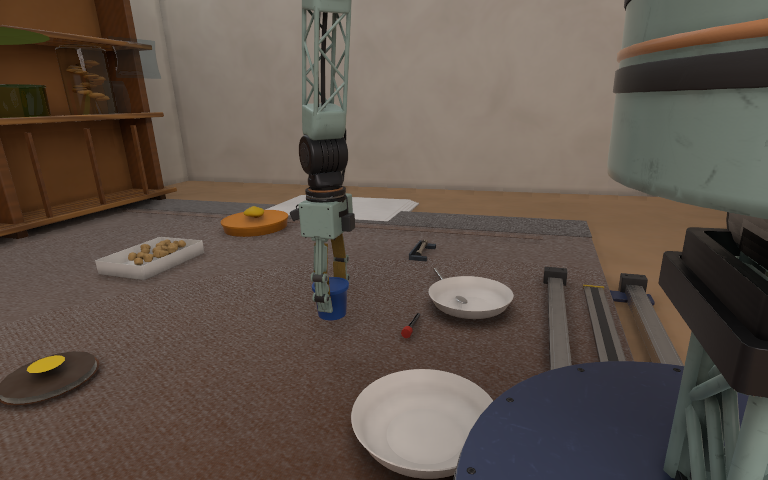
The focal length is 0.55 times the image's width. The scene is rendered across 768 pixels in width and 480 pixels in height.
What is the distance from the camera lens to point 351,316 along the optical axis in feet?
4.083

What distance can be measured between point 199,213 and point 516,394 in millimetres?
2372

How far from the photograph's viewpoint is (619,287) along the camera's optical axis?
1.369 metres

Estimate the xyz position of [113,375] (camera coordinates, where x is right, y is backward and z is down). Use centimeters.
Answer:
(-62.2, -100.2, 31.2)

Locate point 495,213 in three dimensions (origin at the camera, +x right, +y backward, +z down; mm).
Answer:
(609, -2379, -145)

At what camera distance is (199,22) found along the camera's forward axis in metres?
3.309

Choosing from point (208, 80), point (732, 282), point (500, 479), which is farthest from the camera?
point (208, 80)

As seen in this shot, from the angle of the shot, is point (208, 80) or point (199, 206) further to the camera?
point (208, 80)

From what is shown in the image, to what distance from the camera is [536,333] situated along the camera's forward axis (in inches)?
44.25

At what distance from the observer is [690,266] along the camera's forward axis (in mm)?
343

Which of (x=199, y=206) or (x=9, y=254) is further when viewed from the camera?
(x=199, y=206)

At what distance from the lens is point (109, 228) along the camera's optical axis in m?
2.260

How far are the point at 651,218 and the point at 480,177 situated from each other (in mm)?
1081

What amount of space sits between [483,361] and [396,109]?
2.329 meters

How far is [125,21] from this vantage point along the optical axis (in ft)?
8.492

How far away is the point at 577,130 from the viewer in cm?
268.3

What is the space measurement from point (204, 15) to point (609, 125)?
2.959 metres

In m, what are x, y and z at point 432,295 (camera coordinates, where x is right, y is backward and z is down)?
(0.142, -1.278, 0.163)

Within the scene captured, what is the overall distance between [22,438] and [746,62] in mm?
1136

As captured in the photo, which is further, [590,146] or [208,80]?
[208,80]

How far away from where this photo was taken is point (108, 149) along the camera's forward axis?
2.774 m

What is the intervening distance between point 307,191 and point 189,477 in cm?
56.6

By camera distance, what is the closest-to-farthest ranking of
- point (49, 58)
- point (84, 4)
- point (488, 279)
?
point (488, 279) < point (49, 58) < point (84, 4)
